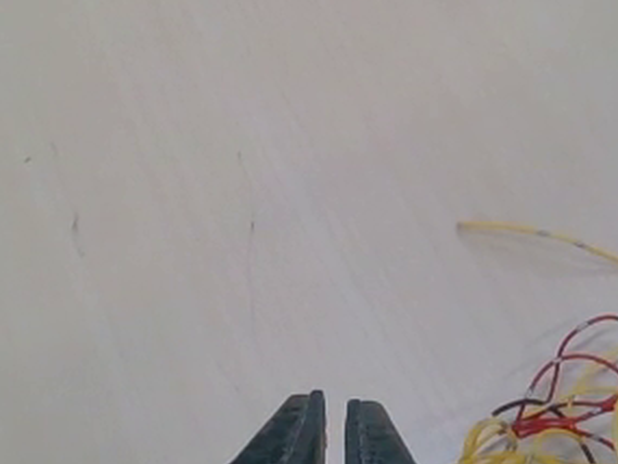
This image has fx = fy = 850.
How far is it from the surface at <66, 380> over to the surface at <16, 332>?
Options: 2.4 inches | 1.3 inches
1.3 inches
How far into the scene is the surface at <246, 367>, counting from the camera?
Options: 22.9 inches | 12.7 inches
12.7 inches
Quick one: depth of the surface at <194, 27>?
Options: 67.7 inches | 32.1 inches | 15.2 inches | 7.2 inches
15.2 inches
